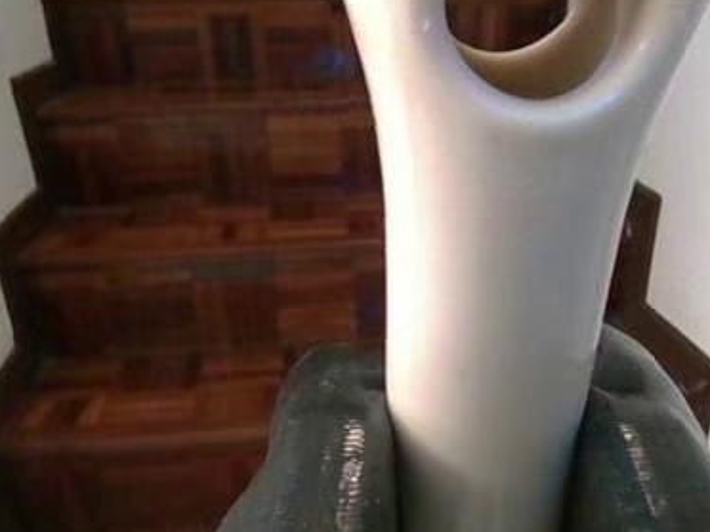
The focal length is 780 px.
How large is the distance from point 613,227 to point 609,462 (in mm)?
22

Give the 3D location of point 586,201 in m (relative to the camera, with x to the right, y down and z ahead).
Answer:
(0.019, -0.005, 0.063)

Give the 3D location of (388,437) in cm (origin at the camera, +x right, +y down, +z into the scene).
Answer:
(0.3, 1.7, 7.5)

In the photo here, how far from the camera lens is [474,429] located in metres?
0.07

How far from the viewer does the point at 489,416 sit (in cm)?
7.2

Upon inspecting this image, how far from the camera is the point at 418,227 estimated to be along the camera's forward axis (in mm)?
68

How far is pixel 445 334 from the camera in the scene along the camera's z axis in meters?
0.07

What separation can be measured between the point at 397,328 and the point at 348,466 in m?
0.01

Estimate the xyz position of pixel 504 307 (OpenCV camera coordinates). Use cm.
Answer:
(1.3, 0.4, 6.7)

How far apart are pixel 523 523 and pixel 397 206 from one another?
0.116ft

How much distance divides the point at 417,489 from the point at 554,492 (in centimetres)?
1.4

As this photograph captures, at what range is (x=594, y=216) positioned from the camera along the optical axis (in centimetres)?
6.5

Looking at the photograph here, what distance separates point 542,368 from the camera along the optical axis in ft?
0.23

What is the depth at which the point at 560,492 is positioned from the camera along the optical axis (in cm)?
7.8

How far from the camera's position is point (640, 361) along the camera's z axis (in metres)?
0.09

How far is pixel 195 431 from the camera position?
0.95 metres
